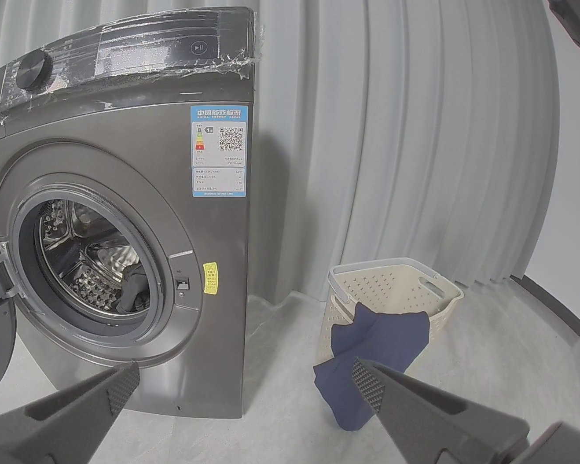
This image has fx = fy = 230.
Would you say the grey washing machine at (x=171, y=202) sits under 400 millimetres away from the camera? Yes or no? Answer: yes
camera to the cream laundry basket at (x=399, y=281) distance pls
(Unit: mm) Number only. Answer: 802
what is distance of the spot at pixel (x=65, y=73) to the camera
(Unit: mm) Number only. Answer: 163
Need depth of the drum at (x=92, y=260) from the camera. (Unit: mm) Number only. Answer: 548
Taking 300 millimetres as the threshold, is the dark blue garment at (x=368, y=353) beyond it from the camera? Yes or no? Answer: yes
